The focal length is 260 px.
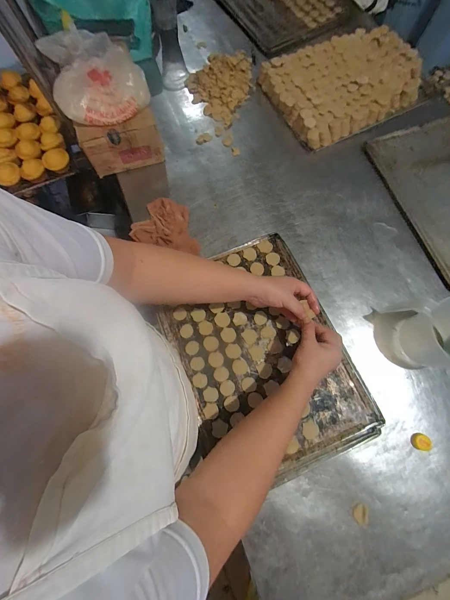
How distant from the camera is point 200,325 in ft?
1.85

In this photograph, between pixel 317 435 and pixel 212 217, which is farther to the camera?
pixel 212 217

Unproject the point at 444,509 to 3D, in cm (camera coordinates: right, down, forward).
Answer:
(40.9, 39.1, 47.9)

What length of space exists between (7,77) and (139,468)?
108.9 centimetres

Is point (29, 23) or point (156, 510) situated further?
point (29, 23)

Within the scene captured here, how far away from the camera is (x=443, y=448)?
0.50 m

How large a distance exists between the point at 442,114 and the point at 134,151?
86.9 cm

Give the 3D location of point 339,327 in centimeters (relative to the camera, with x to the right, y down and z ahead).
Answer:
(25.3, 6.1, 57.1)

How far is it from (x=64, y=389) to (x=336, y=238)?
2.121 feet

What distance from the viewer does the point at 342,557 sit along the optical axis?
18.31 inches

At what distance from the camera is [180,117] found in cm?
77.8

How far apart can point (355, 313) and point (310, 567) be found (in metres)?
0.49

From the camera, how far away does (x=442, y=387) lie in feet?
1.77

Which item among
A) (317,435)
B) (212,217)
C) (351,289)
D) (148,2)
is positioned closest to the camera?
(317,435)

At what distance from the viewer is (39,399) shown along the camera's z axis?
0.18 metres

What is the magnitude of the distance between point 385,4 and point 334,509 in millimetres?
1737

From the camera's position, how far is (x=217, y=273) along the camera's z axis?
43.2cm

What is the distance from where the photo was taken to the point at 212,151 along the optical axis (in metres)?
0.72

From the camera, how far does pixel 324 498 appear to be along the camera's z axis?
49.1 centimetres

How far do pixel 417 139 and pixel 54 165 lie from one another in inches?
38.62

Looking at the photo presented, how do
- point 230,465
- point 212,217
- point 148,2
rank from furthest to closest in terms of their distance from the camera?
1. point 148,2
2. point 212,217
3. point 230,465

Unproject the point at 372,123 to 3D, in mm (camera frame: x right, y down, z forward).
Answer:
(417, -499, 729)
